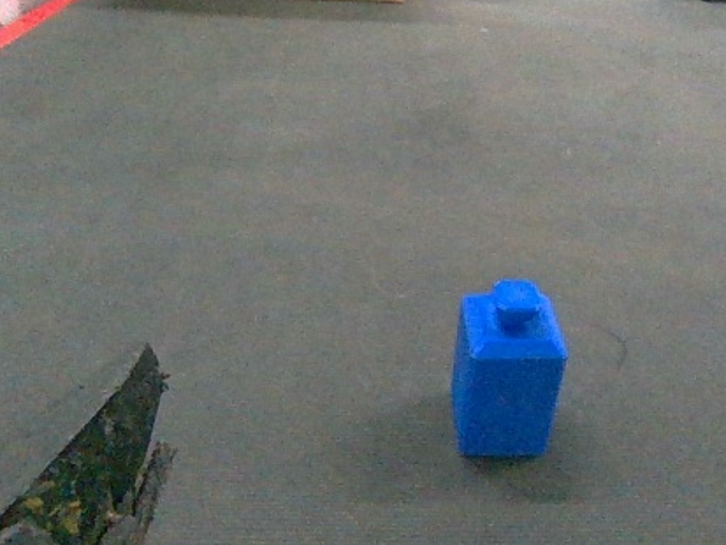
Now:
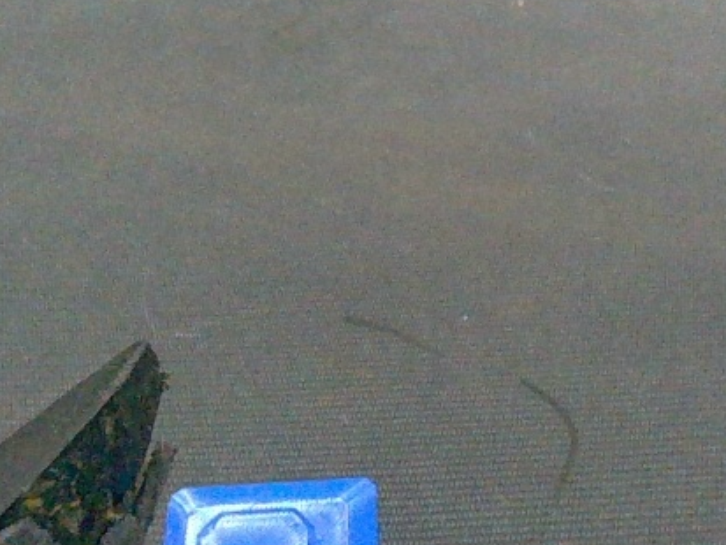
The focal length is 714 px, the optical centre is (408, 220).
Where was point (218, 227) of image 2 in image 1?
[411, 249]
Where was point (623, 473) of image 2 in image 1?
[652, 359]
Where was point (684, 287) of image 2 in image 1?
[680, 288]
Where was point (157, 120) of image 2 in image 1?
[359, 199]
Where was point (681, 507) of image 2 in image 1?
[683, 373]
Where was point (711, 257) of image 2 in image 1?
[694, 277]
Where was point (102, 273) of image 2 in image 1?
[351, 266]
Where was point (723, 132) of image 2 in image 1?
[699, 222]
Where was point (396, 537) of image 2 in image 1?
hidden
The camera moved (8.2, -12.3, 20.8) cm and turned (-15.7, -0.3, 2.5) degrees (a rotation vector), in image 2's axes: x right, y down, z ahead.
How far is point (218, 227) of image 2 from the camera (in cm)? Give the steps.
In image 1: (411, 249)
Lens distortion: small
With the camera's turn undone = (411, 249) rotated by (15.7, 0.3, -2.5) degrees = (412, 50)
Parallax in x = 412 - 218 = 194 px
Pixels from centre = 412 - 408 = 4 px
Depth = (focal length * move right - pixels from centre * move ahead) / parallax = (714 * 8.2 - 4 * 20.8) / 194 = (5854.8 - 83.2) / 194 = 5771.6 / 194 = 29.8 cm
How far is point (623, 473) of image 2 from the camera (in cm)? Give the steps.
In image 1: (652, 359)
Lens distortion: small
With the camera's turn undone = (652, 359) rotated by (15.7, 0.3, -2.5) degrees = (654, 151)
Parallax in y = 151 - 473 = -322 px
Pixels from centre = 151 - 220 = -69 px
Depth = (focal length * move down - pixels from centre * move ahead) / parallax = (714 * (-12.3) - (-69) * 20.8) / (-322) = (-8782.2 - (-1435.2)) / (-322) = -7347 / (-322) = 22.8 cm
